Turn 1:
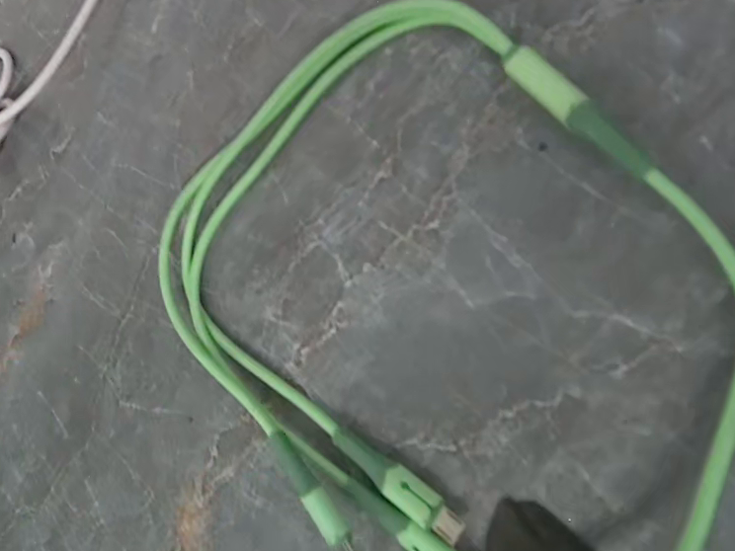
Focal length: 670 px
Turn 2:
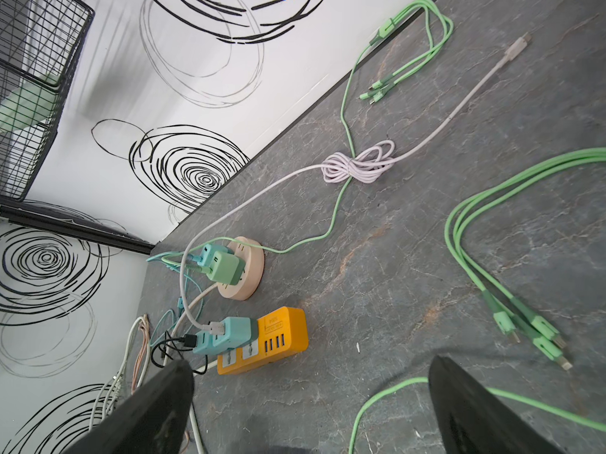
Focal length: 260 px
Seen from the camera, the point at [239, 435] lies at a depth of 35cm.
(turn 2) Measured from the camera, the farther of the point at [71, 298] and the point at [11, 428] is the point at [71, 298].
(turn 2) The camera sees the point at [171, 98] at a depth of 50cm.
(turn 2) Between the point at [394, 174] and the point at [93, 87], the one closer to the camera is the point at [394, 174].
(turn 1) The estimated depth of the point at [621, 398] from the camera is 19cm.
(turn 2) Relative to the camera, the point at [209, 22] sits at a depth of 40cm.
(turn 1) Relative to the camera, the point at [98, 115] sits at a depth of 24cm.
